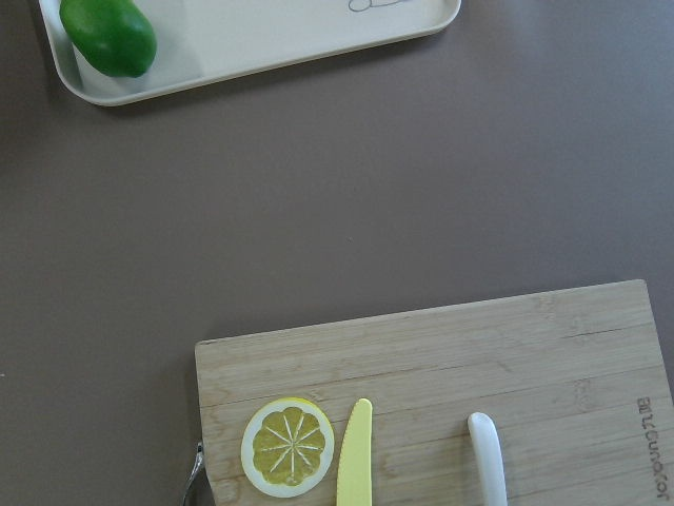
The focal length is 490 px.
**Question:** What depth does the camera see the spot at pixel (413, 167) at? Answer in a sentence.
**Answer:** The camera sees the spot at pixel (413, 167) at a depth of 37.5 centimeters.

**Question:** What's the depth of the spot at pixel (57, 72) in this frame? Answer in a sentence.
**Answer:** Looking through the camera, the spot at pixel (57, 72) is about 34.8 centimeters away.

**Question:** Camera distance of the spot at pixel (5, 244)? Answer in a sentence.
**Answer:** Measured from the camera, the spot at pixel (5, 244) is 32.2 centimeters away.

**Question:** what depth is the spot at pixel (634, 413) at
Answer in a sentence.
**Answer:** From where the picture was taken, the spot at pixel (634, 413) is about 35.0 centimeters away.

